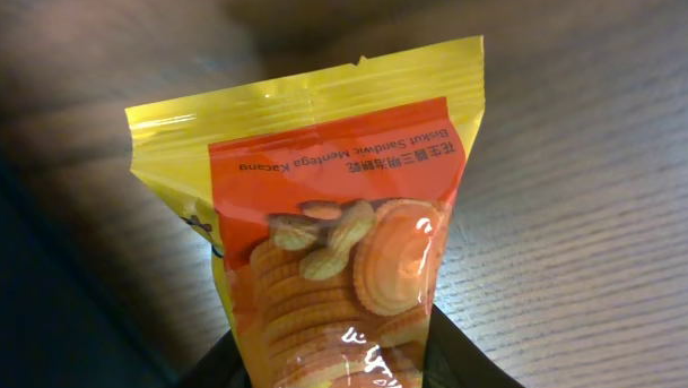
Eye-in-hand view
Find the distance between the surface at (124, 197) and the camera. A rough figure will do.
~10cm
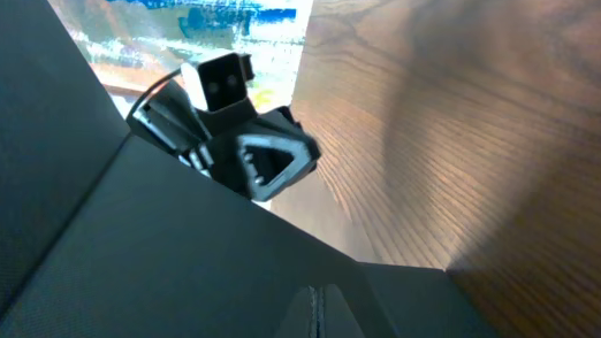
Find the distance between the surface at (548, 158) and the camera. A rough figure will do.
~23cm
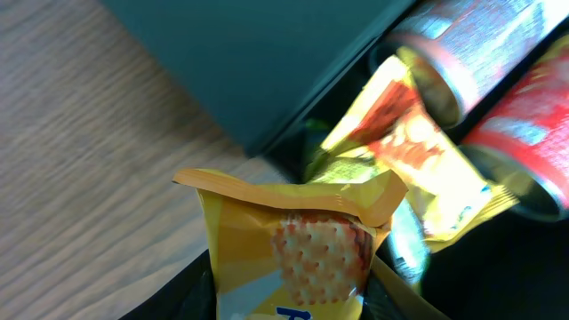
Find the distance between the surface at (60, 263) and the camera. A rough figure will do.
~20cm
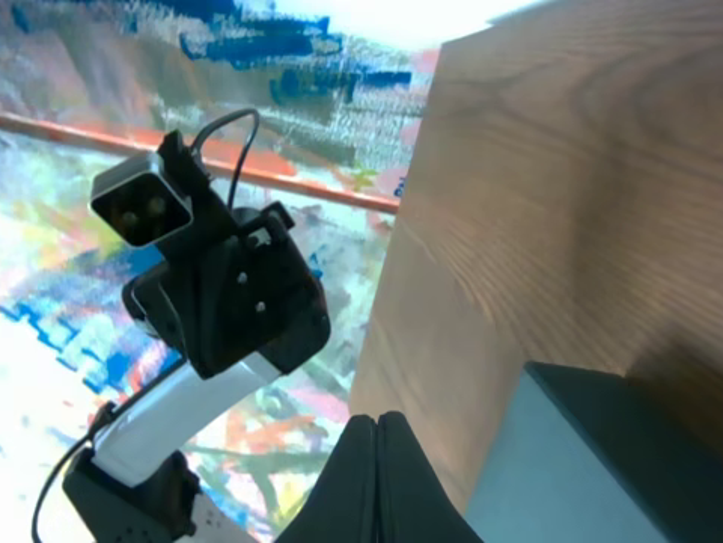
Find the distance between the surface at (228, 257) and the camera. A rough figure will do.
~28cm
